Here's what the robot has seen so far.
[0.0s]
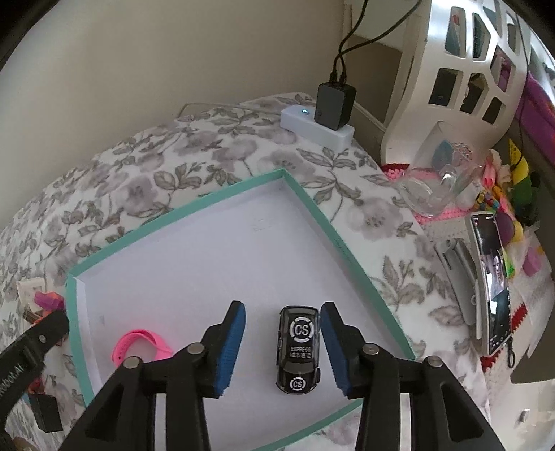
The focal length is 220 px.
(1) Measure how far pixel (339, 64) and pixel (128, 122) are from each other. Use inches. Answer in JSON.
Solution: {"result_in": 19.5}
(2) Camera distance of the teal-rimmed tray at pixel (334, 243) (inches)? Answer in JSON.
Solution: {"result_in": 8.0}
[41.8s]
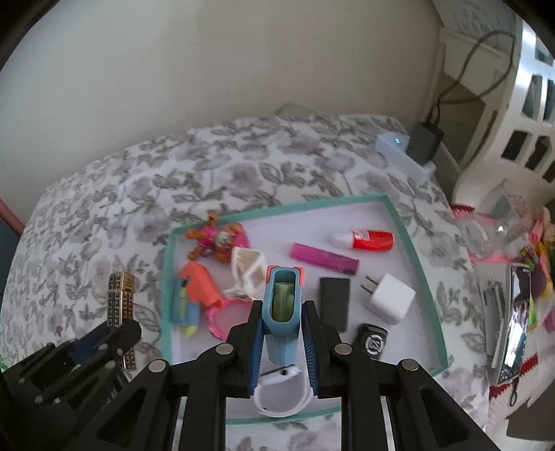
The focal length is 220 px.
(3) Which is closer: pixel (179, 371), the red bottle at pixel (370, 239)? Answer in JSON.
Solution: {"result": "pixel (179, 371)"}
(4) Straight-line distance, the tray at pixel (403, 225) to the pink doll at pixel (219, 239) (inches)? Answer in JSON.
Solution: {"result_in": 8.7}
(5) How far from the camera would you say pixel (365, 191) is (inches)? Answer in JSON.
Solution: {"result_in": 12.4}
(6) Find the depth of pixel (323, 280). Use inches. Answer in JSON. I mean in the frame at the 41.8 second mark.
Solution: {"result_in": 7.9}
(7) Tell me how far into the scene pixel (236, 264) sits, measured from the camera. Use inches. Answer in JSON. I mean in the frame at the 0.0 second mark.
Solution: {"result_in": 8.2}
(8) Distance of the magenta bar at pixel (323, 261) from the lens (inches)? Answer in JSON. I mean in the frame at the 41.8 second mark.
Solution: {"result_in": 9.7}
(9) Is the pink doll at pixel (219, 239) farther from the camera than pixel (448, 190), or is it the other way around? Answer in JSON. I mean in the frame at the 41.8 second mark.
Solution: {"result": "pixel (448, 190)"}
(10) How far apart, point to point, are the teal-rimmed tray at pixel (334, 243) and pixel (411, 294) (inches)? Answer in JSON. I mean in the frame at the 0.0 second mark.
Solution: {"result_in": 3.9}
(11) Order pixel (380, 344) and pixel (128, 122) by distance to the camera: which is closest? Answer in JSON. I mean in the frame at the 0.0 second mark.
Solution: {"result": "pixel (380, 344)"}
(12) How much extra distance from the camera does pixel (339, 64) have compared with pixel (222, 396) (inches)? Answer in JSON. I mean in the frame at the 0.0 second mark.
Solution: {"result_in": 10.7}
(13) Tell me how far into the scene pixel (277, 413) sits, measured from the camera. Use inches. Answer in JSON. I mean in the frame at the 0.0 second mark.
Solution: {"result_in": 5.2}
